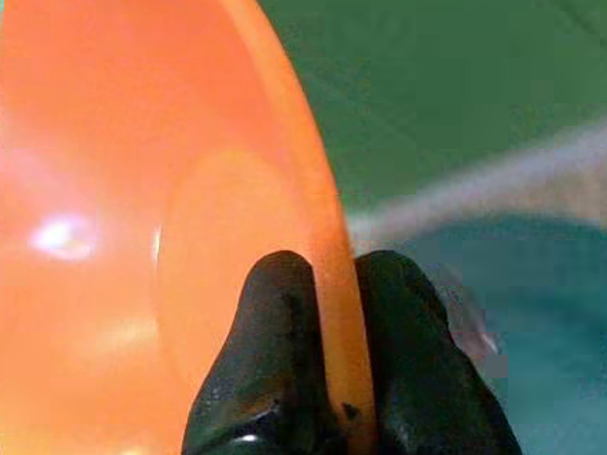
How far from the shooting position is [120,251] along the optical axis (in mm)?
198

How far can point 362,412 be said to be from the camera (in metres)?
0.064

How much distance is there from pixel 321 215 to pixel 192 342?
0.410 ft

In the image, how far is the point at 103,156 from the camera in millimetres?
184

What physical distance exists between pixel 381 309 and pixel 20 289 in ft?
0.576

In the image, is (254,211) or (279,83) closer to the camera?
(279,83)

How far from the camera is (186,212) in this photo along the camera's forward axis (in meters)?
0.173

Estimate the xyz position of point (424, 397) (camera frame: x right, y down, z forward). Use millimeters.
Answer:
(13, 18, 63)

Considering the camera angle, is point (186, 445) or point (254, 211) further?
point (254, 211)

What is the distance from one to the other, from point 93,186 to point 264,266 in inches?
5.05

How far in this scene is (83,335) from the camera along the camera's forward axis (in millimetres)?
204

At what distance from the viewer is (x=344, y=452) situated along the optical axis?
63 millimetres

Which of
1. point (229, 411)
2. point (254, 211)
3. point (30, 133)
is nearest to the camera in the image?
point (229, 411)

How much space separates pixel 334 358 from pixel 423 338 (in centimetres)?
1.2

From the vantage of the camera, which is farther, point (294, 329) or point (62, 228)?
point (62, 228)

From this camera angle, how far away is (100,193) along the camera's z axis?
0.193 metres

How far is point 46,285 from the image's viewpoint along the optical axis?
20.6 cm

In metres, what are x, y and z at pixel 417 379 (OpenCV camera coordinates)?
(0.012, 0.017, 0.065)

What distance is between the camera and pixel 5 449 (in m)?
0.203

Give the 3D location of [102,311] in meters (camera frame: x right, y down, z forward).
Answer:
(-0.071, 0.029, 0.202)

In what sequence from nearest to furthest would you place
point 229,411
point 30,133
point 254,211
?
1. point 229,411
2. point 254,211
3. point 30,133

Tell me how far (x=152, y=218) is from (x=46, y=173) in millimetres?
43

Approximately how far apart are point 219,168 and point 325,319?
94 mm
